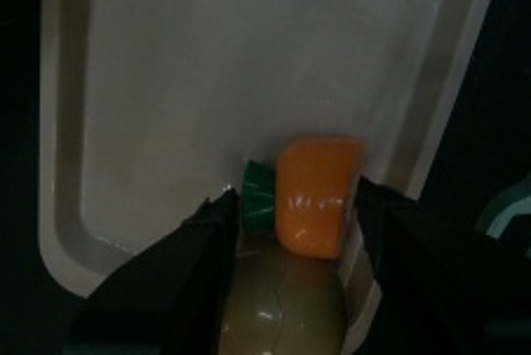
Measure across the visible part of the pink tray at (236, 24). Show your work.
Actual size ≈ 16.1 cm
Opposite edges: (41, 77), (464, 77)
Size in the image = 464 - 41 = 423 px
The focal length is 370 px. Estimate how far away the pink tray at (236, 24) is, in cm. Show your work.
Distance = focal length · actual size / size in the image = 370 · 16.1 / 423 = 14.1 cm
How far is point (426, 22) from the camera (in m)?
0.144
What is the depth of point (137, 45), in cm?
14.6
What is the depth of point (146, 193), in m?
0.165
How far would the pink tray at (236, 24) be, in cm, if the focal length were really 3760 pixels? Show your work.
Distance = focal length · actual size / size in the image = 3760 · 16.1 / 423 = 143.1 cm
